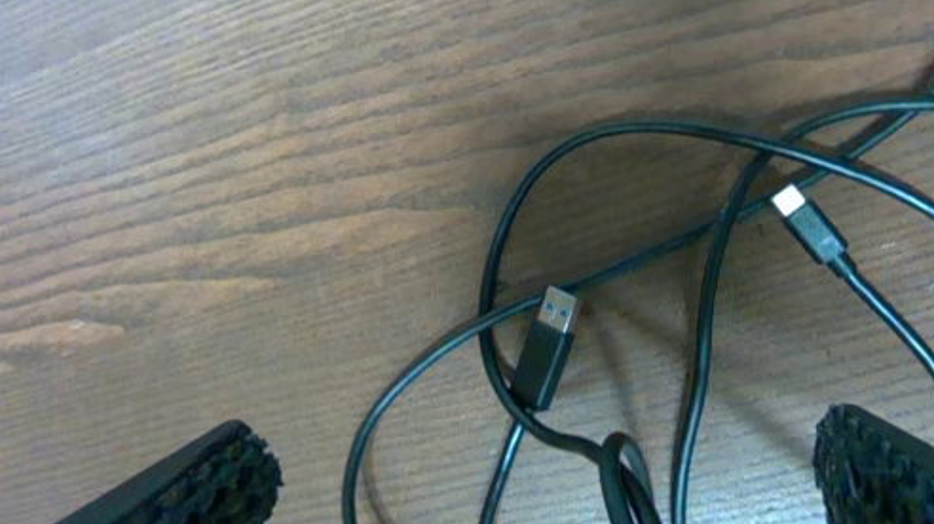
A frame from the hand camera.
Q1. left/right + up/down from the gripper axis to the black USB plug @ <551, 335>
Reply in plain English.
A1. The gripper should go 0.5 cm right and 4.4 cm down.

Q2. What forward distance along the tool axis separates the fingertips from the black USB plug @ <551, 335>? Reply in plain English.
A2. Close to 9.3 cm.

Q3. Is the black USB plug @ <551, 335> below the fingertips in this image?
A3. No.

